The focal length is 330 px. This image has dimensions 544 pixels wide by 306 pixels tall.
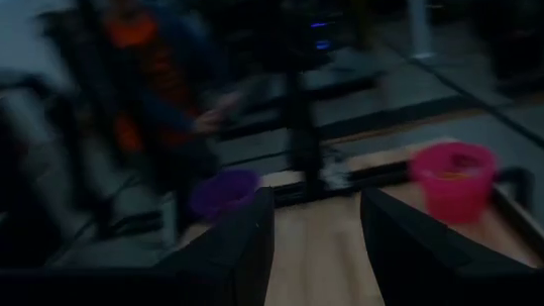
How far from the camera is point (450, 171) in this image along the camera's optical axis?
0.698 m

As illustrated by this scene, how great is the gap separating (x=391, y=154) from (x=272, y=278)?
503 millimetres

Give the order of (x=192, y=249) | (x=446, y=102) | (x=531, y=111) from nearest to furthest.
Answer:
(x=192, y=249) < (x=531, y=111) < (x=446, y=102)

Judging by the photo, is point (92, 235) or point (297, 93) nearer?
point (297, 93)

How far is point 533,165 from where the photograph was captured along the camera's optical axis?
1.980 metres

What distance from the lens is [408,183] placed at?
796 millimetres

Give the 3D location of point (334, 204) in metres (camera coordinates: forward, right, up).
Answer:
(0.810, 0.156, -0.127)

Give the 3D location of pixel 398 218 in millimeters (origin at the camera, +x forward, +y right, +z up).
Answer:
(79, 31, -16)

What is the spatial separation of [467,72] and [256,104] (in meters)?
3.222

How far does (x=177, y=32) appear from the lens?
154.3cm

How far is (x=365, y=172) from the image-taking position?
2.866 ft

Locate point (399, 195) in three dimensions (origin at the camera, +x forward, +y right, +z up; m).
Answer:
(0.768, 0.302, -0.100)

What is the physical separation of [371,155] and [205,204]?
0.497 m

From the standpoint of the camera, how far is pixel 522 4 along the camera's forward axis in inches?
147.02

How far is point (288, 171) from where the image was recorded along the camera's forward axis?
1.025 metres

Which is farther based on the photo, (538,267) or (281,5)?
(538,267)

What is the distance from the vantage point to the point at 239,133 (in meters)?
1.330

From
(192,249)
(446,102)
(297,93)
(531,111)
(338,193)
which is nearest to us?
(192,249)

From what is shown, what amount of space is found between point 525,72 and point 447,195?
358.8cm

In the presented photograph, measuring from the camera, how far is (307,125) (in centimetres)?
76.1

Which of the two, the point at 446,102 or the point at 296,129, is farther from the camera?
the point at 446,102

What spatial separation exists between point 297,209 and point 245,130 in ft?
1.853

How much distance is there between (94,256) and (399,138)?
2408 mm
